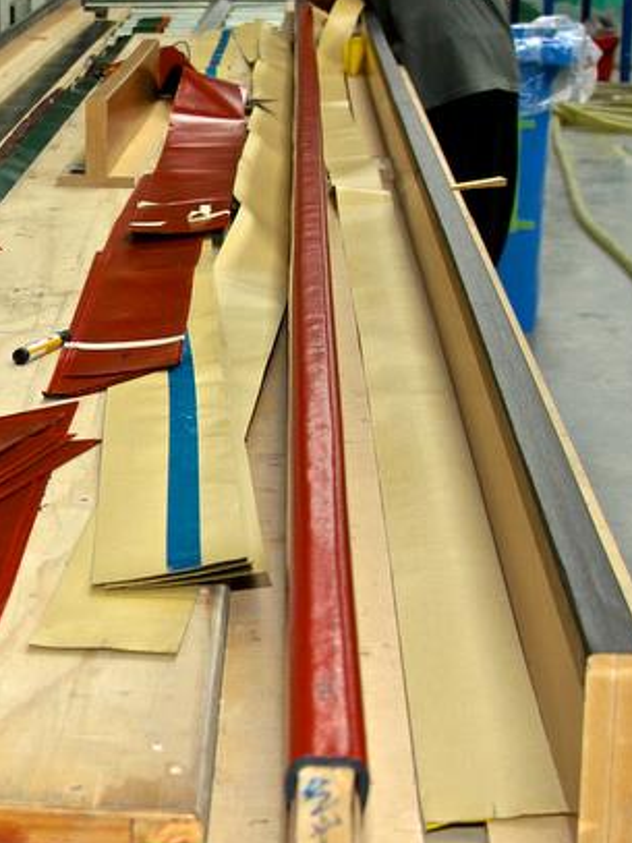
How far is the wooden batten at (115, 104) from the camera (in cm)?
322.7
